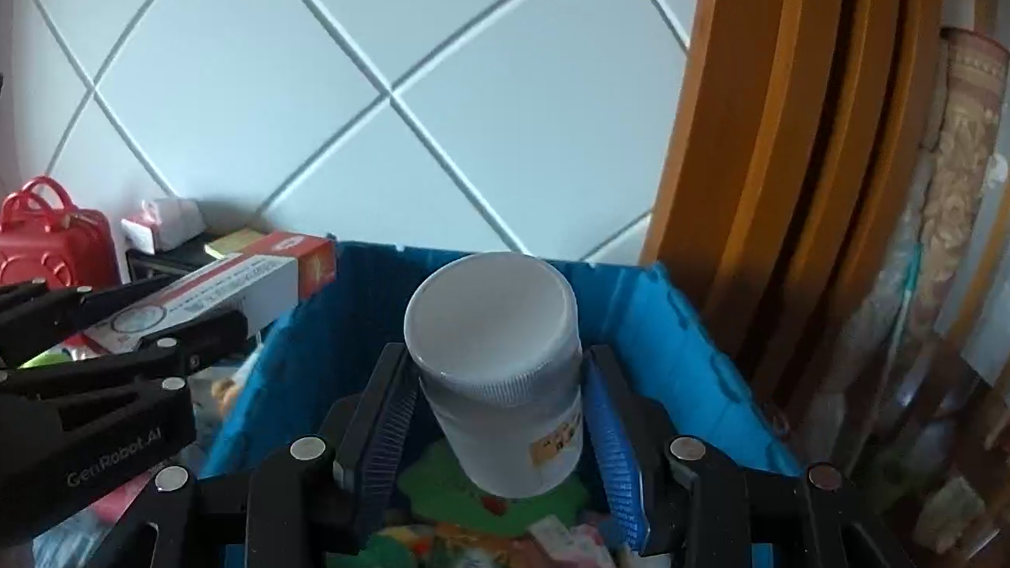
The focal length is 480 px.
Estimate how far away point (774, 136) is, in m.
0.597
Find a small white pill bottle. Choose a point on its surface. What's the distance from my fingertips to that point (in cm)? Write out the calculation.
Where the fingertips would meet: at (503, 363), depth ≈ 12.9 cm
Small white pill bottle: at (493, 345), depth ≈ 10.5 cm
Ahead = object depth - fingertip depth = 10.5 - 12.9 = -2.4 cm
Right of the fingertips ≈ -0.2 cm
Down from the fingertips ≈ -1.1 cm
Total distance = √(ahead² + right² + down²) = √((-2.4)² + (-0.2)² + (-1.1)²) = 2.6 cm
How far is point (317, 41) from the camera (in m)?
0.651
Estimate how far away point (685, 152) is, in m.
0.643
